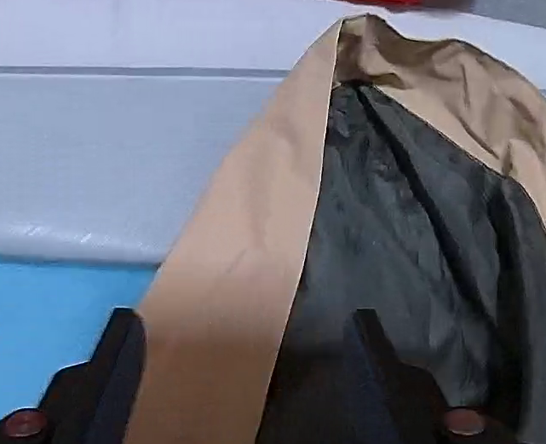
**Question:** I want to know how far the spot at pixel (267, 50) is from the camera. Report lengths in mm.
**Answer:** 245 millimeters

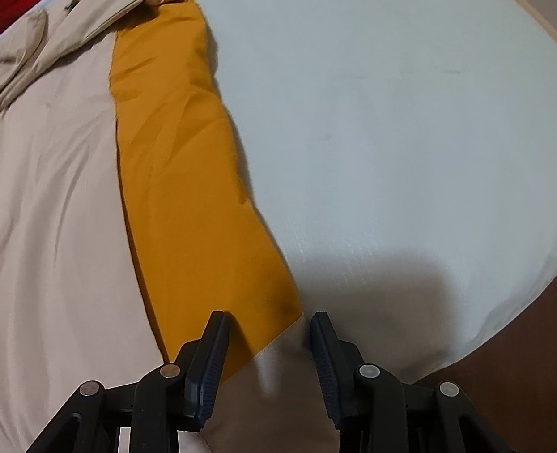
**Question:** I want to know how far the spot at pixel (431, 224) is from the camera. Report lengths in mm.
**Answer:** 145 millimeters

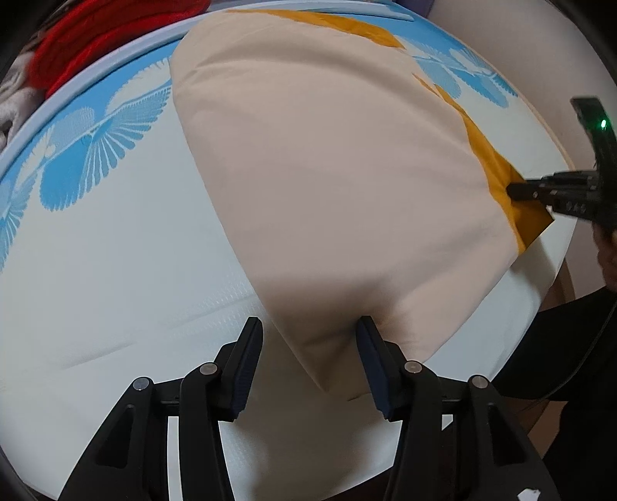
**Question:** I want to know how far the spot at pixel (309, 441) is from the camera. Report lengths in mm.
**Answer:** 152 millimeters

